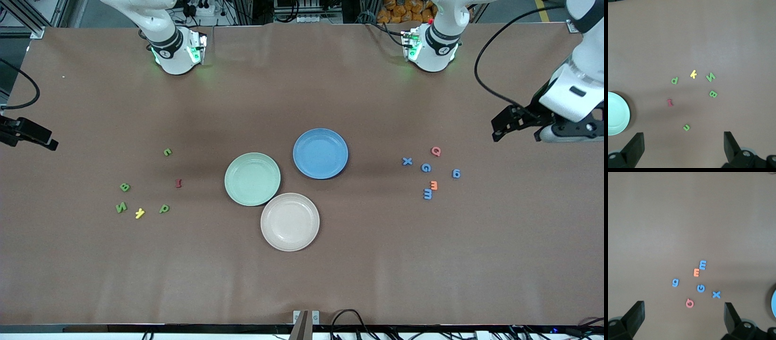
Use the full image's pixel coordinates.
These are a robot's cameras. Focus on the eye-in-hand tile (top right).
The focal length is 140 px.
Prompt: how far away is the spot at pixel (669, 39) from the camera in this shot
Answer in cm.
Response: roughly 57.7 centimeters

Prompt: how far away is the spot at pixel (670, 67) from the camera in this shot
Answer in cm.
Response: roughly 58.8 centimeters

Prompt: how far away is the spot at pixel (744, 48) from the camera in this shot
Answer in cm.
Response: roughly 56.7 centimeters

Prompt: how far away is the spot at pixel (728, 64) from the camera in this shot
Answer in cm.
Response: roughly 57.6 centimeters

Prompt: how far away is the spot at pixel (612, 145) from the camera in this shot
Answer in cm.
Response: roughly 63.7 centimeters

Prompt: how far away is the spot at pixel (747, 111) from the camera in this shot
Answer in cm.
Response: roughly 59.2 centimeters

